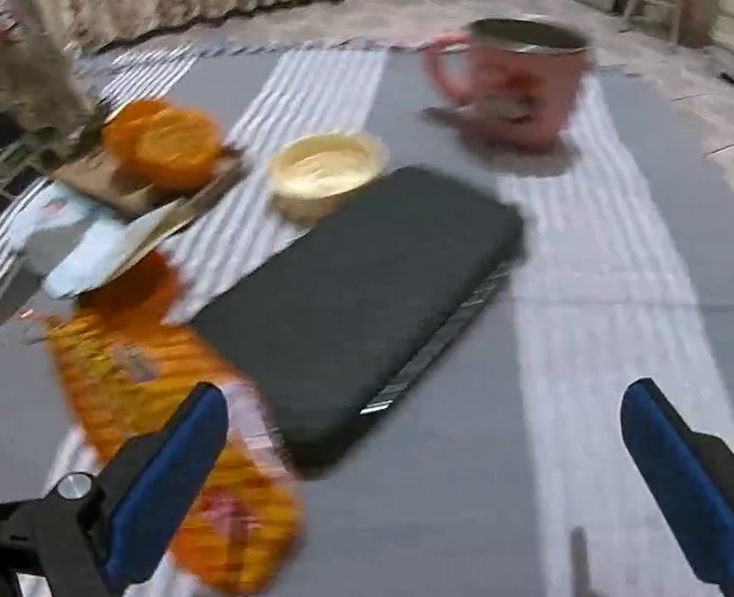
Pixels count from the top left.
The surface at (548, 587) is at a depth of 123mm.
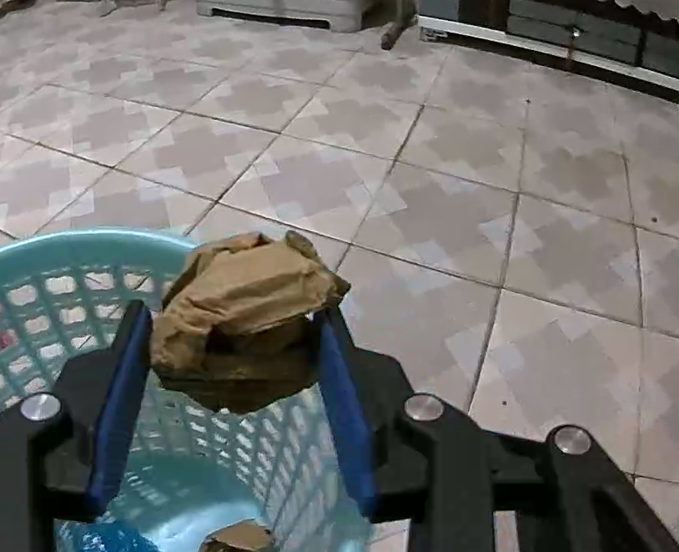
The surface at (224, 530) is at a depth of 333mm.
